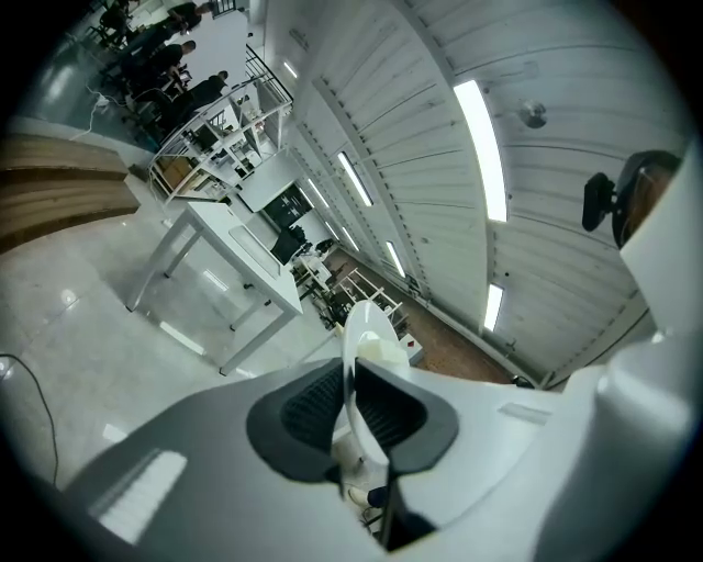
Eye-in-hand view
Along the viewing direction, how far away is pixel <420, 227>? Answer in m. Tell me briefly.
Roughly 2.63 m from the viewpoint.

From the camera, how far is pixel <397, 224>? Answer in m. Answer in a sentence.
That's 2.90 m.

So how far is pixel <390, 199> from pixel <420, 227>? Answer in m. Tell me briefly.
Close to 0.71 m.

